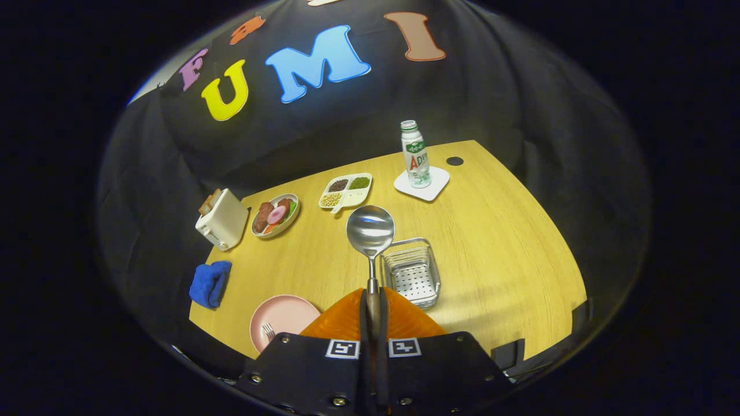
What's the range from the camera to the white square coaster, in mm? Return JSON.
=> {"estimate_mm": 472}
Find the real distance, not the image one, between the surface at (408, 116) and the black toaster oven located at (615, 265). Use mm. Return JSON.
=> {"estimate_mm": null}
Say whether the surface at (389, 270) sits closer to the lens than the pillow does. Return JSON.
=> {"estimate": null}
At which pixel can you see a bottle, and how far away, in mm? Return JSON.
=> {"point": [415, 155], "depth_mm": 424}
